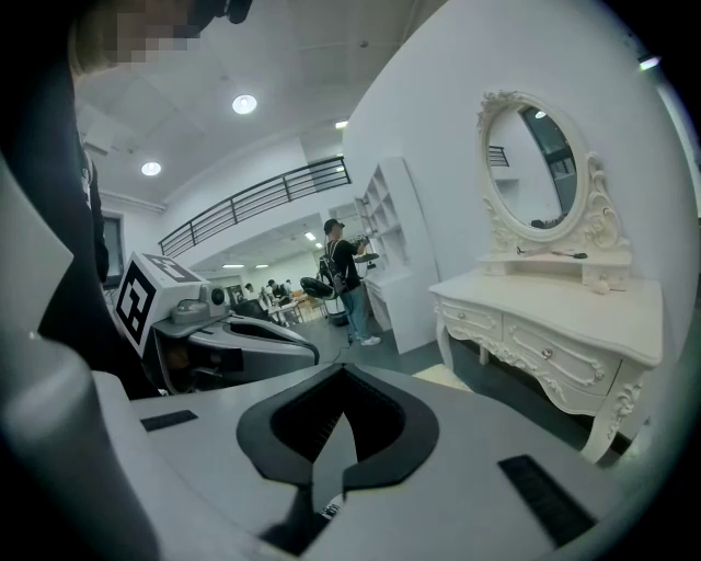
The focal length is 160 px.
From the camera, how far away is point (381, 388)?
0.238 ft

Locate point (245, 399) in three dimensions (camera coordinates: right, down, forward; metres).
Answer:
(-0.046, 0.052, 0.056)

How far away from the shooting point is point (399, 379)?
80mm

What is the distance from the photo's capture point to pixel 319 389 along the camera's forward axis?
0.075 meters

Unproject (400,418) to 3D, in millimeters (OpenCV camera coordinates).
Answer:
(20, 58, 56)

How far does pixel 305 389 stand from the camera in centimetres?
7.0

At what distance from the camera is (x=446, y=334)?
2.981 ft

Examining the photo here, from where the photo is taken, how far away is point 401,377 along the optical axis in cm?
8.2

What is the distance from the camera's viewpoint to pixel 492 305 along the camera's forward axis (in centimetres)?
49.7

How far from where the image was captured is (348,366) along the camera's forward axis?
0.096m

